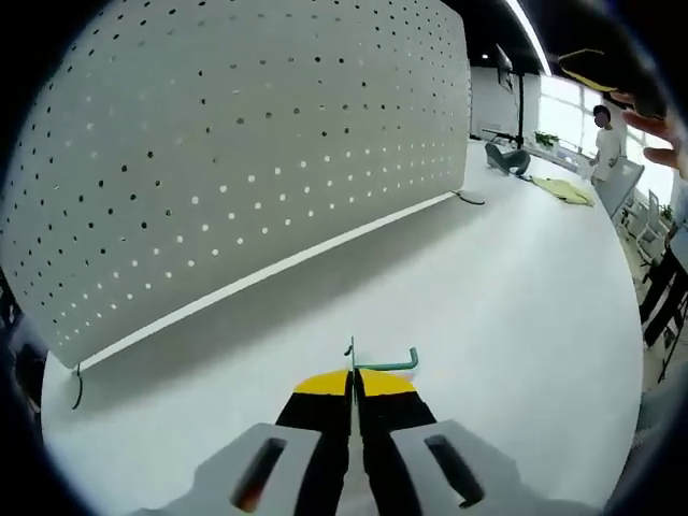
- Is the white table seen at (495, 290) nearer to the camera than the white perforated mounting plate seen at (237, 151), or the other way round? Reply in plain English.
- Out of the white perforated mounting plate seen at (237, 151) and the white table seen at (495, 290), closest to the camera is the white perforated mounting plate.
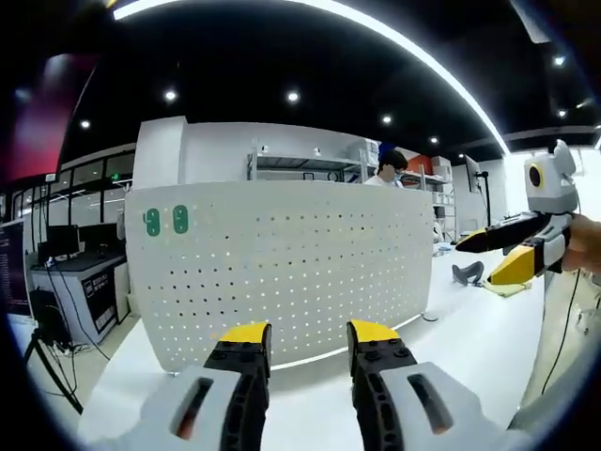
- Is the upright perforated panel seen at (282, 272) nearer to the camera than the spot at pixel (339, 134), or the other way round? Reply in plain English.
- Out of the spot at pixel (339, 134) and the upright perforated panel seen at (282, 272), closest to the camera is the upright perforated panel seen at (282, 272).
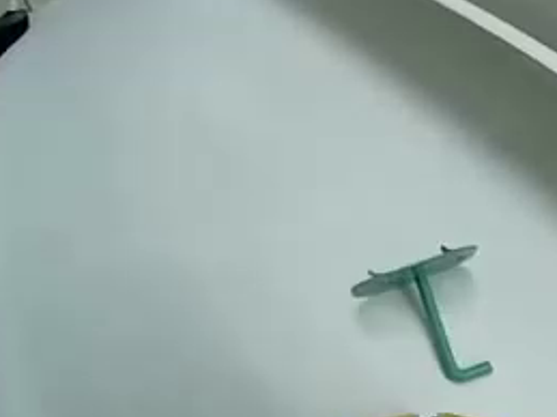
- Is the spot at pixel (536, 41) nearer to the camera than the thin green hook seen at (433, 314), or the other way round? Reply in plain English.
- Out of the thin green hook seen at (433, 314) and the spot at pixel (536, 41), closest to the camera is the thin green hook seen at (433, 314).
